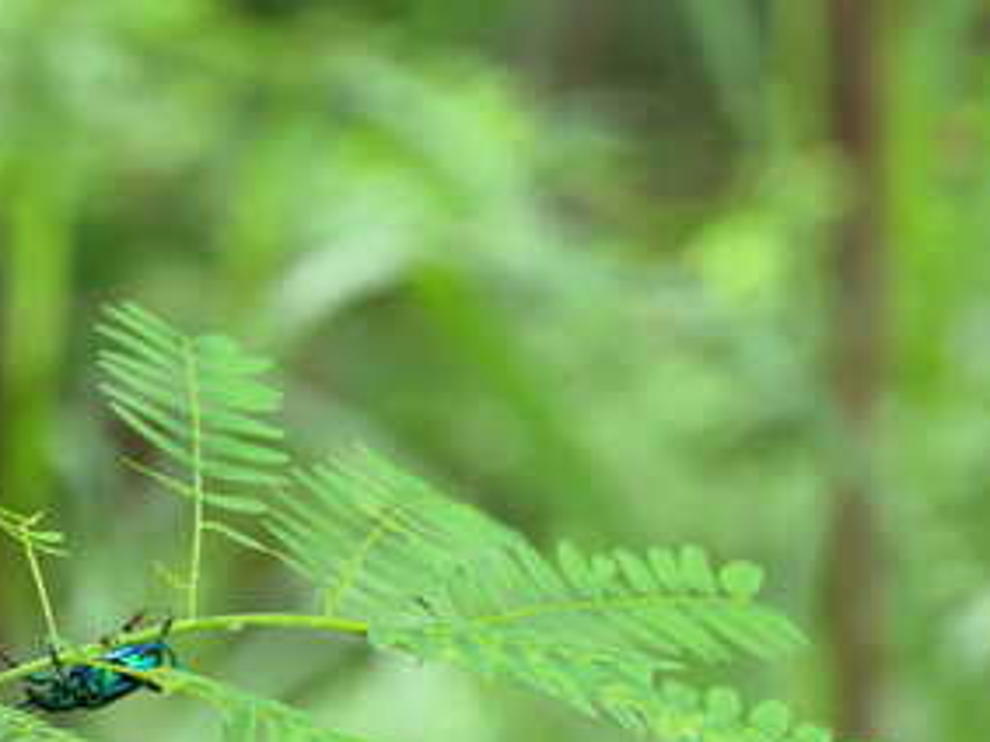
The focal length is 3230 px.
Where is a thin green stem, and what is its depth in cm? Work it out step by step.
Position in the image: (194, 484)
Edge pixels: (194, 344), (194, 614)
Apparent size = 614 − 344 = 270 px
Actual size ≈ 2.8 cm
Distance = focal length × actual size ÷ apparent size = 3230 × 2.8 ÷ 270 = 33.5 cm
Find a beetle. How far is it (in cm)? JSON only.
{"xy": [96, 677], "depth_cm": 33.4}
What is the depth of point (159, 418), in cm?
34.0
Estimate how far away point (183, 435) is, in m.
0.342
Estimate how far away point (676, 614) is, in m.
0.338
